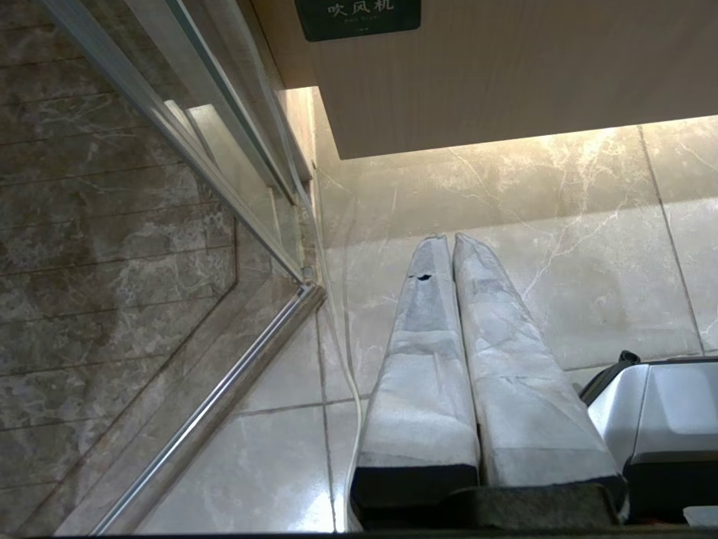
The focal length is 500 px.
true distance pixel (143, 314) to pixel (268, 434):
26 cm
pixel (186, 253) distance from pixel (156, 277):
6 cm
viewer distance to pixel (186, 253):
80 cm
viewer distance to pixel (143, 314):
77 cm
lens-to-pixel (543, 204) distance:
81 cm
